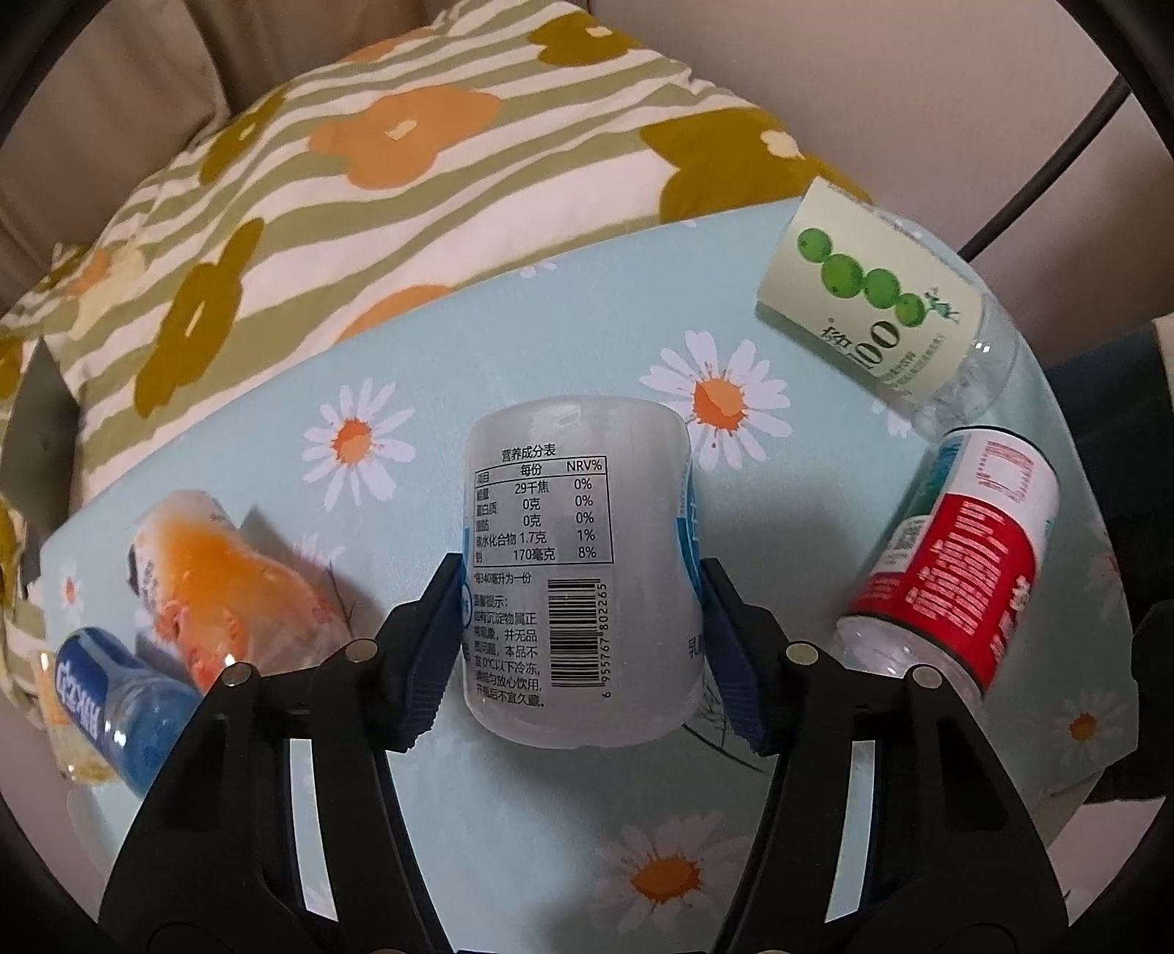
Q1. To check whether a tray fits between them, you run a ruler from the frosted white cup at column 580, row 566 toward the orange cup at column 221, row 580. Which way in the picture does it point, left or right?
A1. left

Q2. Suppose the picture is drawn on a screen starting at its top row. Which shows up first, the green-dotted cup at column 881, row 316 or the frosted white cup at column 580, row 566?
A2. the green-dotted cup

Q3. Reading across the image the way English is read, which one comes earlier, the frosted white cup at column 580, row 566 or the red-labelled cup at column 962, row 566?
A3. the frosted white cup

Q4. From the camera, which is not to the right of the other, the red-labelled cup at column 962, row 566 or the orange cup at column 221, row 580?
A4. the orange cup

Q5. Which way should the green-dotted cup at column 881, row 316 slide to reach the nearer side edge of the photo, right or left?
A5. right

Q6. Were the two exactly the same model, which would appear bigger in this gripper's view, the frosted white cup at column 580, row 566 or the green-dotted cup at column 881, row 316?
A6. the frosted white cup

